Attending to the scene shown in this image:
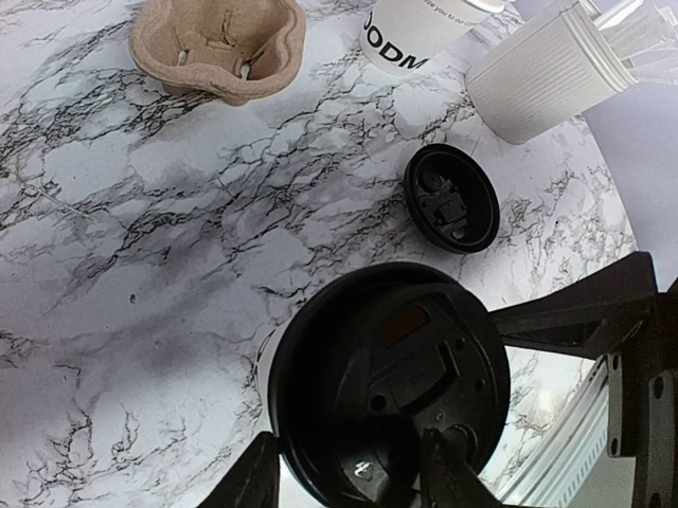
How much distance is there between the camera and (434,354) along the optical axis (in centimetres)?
10.2

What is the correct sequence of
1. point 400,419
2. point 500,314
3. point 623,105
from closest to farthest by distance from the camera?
point 400,419 → point 500,314 → point 623,105

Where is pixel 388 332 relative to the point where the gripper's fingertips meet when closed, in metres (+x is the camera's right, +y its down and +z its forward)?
(0.011, -0.034, 0.002)

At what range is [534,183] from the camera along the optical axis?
34.9 cm

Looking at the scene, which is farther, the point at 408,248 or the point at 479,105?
the point at 479,105

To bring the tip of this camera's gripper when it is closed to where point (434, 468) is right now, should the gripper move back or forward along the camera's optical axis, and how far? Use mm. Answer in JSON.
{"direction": "back", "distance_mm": 18}

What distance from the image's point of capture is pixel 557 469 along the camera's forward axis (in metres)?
0.292

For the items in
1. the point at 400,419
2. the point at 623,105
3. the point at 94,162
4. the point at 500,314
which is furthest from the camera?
the point at 623,105

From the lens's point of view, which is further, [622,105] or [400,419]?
[622,105]

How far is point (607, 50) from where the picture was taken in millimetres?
200

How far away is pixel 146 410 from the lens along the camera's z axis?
0.533 ft

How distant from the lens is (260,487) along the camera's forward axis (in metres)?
0.072

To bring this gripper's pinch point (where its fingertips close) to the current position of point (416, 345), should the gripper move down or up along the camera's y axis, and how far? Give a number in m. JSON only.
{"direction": "up", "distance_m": 0.029}

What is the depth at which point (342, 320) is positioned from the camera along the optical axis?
0.318 ft

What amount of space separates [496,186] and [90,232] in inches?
12.94

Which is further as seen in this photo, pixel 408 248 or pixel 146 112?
pixel 408 248

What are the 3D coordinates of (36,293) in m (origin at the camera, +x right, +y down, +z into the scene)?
(-0.171, 0.018, 0.147)

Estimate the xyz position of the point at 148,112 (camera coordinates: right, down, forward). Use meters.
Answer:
(-0.126, -0.095, 0.193)

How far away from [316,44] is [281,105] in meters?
0.077

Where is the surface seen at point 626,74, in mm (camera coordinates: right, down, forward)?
(237, -157, 208)

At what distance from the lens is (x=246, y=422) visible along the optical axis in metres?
0.184

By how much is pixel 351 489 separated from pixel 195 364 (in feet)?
0.419

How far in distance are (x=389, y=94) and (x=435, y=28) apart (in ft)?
0.241

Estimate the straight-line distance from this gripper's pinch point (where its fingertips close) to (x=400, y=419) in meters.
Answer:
0.017

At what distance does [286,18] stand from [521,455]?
40.5 cm

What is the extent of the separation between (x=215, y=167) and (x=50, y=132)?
116 millimetres

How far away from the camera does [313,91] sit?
0.248 meters
